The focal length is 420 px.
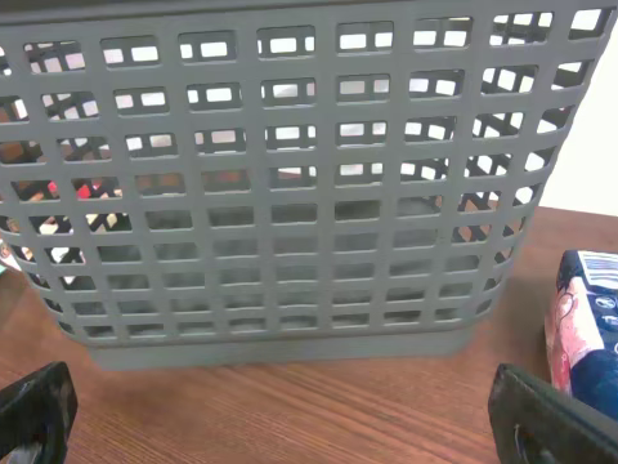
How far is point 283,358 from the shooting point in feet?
1.07

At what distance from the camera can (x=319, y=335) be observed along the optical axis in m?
0.30

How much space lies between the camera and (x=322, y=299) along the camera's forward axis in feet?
0.90

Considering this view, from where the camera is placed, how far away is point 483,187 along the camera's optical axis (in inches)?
8.70

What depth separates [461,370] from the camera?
1.058 ft

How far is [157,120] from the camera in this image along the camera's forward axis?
18.1 cm

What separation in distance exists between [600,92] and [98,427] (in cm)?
60.2

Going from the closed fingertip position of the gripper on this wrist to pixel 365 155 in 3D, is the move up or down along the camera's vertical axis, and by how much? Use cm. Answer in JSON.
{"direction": "up", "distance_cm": 7.1}

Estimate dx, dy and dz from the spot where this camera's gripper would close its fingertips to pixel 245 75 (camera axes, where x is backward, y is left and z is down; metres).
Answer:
(-0.077, 0.020, -0.099)

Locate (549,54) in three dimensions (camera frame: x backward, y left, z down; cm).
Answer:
(-17.9, -10.0, -7.4)

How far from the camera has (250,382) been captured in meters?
0.32

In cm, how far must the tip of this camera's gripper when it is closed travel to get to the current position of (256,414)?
21.9

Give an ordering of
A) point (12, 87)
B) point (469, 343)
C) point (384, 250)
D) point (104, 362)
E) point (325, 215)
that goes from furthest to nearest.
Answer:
1. point (469, 343)
2. point (104, 362)
3. point (384, 250)
4. point (325, 215)
5. point (12, 87)

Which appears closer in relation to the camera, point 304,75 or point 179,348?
point 304,75

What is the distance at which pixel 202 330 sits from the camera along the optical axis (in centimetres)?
29.1

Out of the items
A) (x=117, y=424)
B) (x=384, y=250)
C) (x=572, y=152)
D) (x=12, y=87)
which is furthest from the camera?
(x=572, y=152)

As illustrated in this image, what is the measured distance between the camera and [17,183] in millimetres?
203

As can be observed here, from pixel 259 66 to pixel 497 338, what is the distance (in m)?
0.30

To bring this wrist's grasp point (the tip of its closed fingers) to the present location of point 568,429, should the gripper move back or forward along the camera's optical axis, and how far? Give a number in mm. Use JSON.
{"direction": "back", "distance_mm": 23}

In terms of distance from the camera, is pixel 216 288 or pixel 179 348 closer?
pixel 216 288

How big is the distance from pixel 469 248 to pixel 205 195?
157mm

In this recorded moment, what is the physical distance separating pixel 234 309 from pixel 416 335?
137mm

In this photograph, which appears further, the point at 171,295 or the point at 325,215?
the point at 171,295

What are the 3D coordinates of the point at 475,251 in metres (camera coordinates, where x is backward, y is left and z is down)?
(-0.257, -0.100, 0.012)

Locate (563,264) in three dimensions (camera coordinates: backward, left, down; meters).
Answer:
(-0.327, -0.192, 0.025)

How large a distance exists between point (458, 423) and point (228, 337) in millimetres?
166

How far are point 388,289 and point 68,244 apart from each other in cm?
19.3
